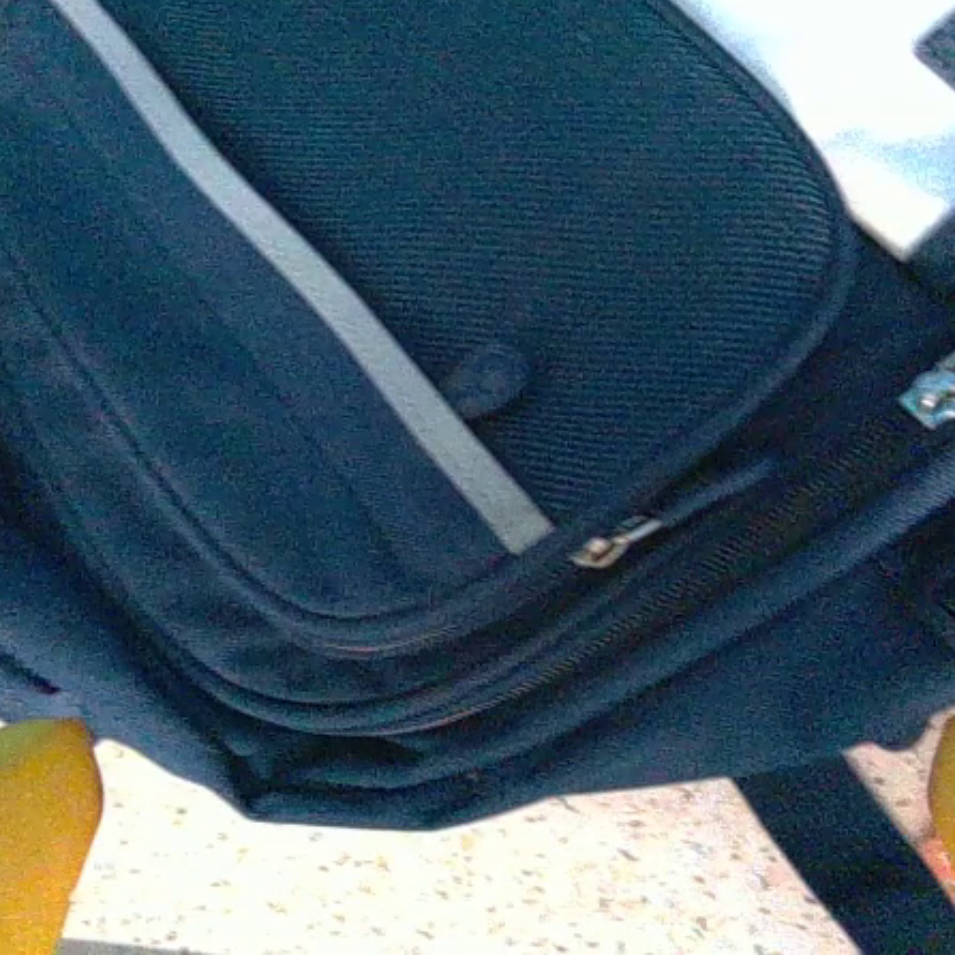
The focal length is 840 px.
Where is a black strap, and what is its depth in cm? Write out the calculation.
Pixel: (819, 810)
Opposite edges: (818, 897), (897, 836)
Size in the image = √((897 − 818)² + (897 − 836)²) = 100 px
Physical size ≈ 2.2 cm
Distance = focal length × physical size / size in the image = 840 × 2.2 / 100 = 18.5 cm
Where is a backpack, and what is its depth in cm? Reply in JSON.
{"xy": [380, 388], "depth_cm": 18.2}
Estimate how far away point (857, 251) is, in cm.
17.8
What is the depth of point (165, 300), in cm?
20.2
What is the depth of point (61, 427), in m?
0.209
